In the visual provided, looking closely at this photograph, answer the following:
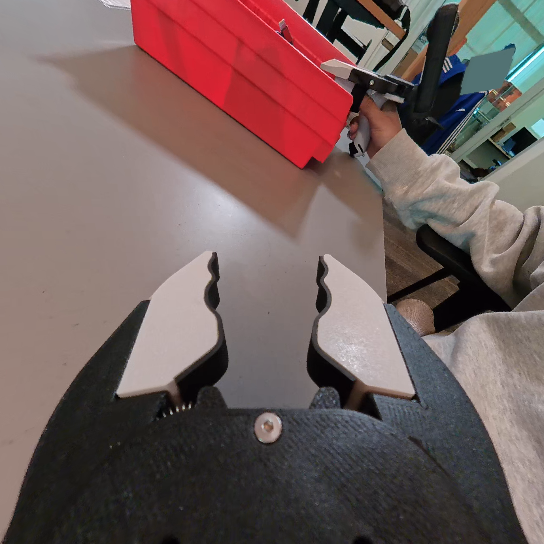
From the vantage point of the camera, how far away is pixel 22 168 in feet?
0.501

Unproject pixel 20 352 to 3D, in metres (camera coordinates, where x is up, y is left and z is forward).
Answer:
(-0.039, 0.121, 0.110)

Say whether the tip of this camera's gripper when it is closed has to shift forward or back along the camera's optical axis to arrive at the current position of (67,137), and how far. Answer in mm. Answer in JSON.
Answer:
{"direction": "forward", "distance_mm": 36}

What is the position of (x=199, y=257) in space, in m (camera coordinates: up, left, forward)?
(0.008, 0.038, 0.121)

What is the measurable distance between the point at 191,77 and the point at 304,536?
0.404 m

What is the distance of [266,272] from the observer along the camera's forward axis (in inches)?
8.11

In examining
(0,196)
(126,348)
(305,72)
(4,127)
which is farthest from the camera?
(305,72)

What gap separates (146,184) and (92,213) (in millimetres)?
52

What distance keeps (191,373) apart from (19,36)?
35.0cm

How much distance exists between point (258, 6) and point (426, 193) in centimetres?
40.7

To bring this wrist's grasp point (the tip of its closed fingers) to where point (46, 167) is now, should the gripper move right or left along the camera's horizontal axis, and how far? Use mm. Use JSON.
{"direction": "left", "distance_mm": 158}

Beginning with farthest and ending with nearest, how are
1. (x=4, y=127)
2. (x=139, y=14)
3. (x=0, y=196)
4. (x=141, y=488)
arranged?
(x=139, y=14) → (x=4, y=127) → (x=0, y=196) → (x=141, y=488)

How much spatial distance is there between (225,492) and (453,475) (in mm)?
45

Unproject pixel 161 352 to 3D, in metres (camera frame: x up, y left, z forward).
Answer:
(-0.025, 0.035, 0.071)

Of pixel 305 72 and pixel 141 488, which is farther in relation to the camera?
pixel 305 72

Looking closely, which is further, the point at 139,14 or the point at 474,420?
the point at 139,14

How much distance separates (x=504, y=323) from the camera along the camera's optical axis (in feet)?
0.802

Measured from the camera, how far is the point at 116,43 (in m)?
0.273

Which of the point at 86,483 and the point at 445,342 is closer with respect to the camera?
the point at 86,483

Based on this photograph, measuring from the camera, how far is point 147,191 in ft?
0.624

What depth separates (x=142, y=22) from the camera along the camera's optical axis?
0.881 ft

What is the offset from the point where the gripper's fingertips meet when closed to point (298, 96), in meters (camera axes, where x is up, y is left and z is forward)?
(0.192, -0.032, 0.117)

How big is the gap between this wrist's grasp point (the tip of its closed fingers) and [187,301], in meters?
0.066

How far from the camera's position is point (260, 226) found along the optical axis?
0.233m

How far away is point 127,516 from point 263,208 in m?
0.238

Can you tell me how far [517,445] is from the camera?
174mm

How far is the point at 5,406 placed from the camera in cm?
10.0
